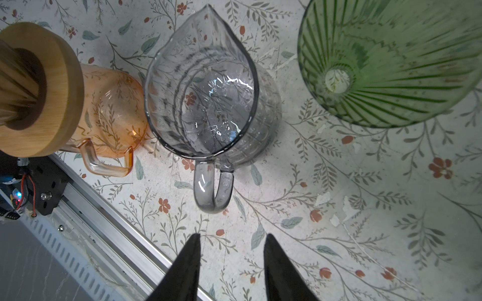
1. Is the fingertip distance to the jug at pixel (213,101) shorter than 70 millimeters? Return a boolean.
false
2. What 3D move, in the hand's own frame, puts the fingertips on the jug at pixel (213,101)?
left by 20 millimeters, then up by 41 millimeters, then forward by 140 millimeters
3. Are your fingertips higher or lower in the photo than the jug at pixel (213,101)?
lower
